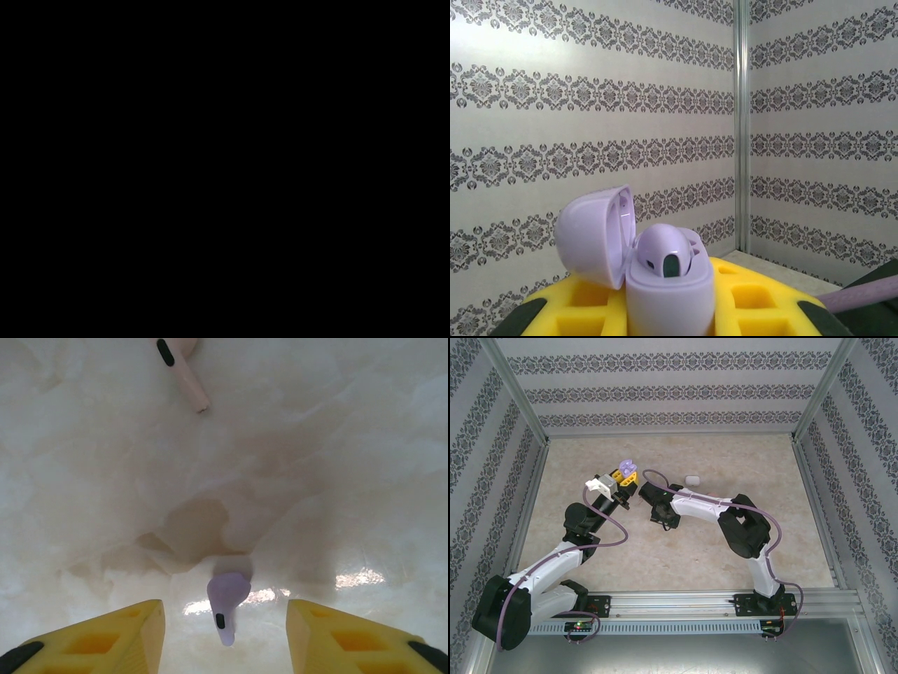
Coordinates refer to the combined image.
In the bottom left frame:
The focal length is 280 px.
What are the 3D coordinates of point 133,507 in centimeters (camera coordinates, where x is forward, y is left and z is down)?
(10.9, 3.6, -0.1)

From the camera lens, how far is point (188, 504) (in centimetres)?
10.5

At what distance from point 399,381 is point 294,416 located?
0.110ft

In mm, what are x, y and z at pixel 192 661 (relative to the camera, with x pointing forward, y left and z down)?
(123, 14, 69)

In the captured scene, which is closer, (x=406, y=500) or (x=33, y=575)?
(x=406, y=500)

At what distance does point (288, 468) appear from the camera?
97 mm

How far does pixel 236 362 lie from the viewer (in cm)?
9.1

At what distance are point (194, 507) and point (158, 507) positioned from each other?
14mm

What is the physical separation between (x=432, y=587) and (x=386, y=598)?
1.6cm

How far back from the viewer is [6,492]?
0.12 meters

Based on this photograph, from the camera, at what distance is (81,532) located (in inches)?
4.54

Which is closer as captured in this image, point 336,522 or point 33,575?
point 336,522

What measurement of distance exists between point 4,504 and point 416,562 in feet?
0.55

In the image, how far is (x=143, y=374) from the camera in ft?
0.32

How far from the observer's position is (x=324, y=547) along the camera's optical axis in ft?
0.33

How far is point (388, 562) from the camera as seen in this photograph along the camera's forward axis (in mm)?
99
